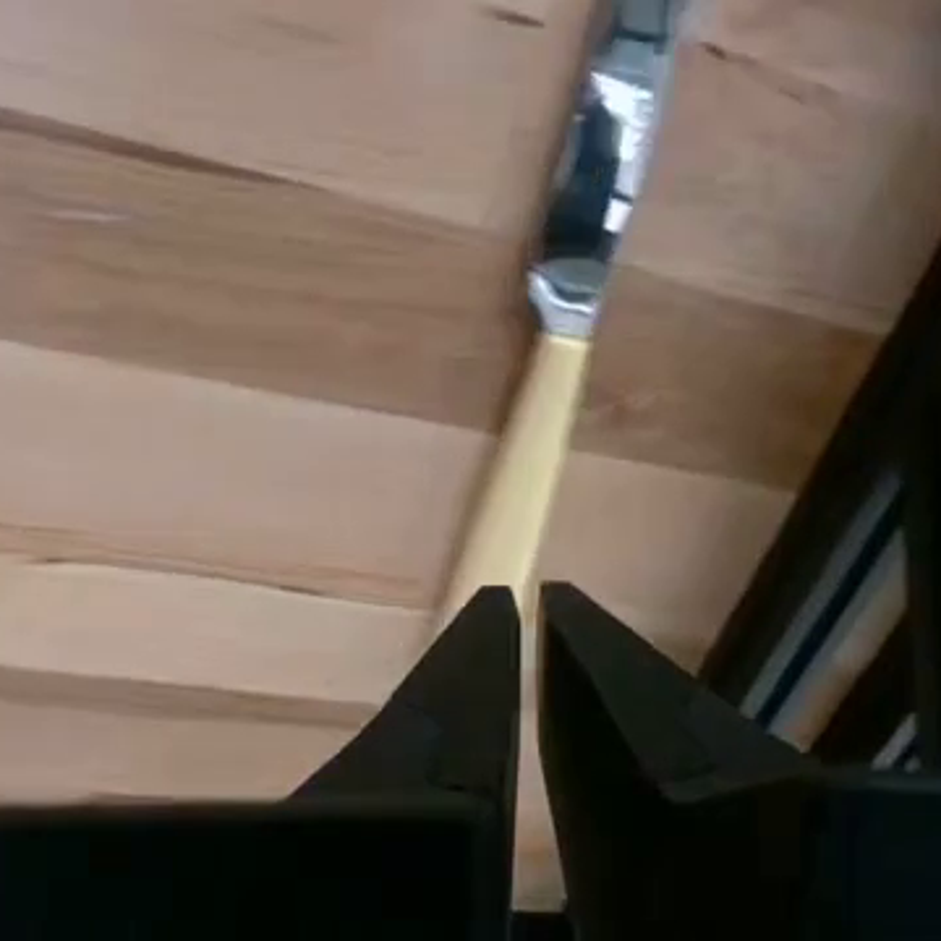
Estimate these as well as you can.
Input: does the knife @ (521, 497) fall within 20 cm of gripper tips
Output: yep
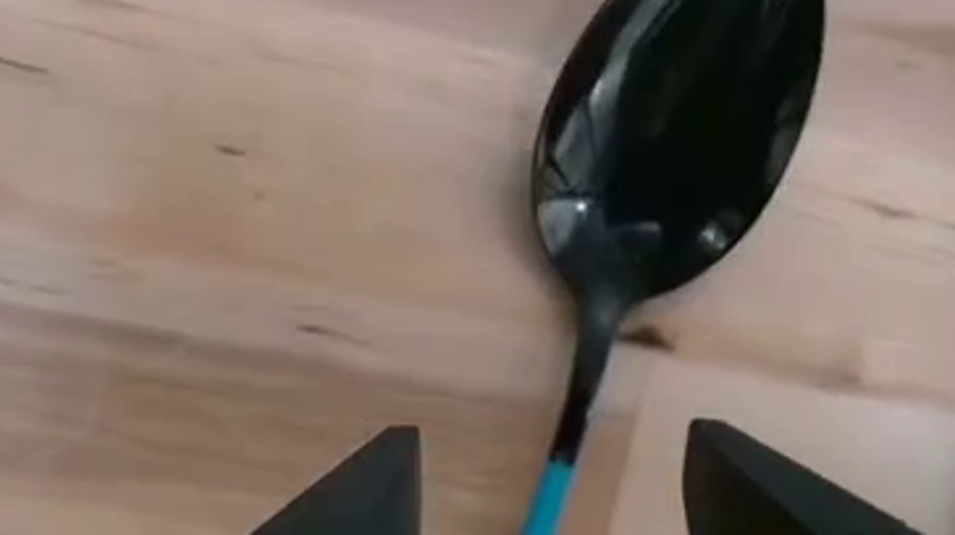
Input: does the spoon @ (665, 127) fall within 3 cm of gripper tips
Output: nope
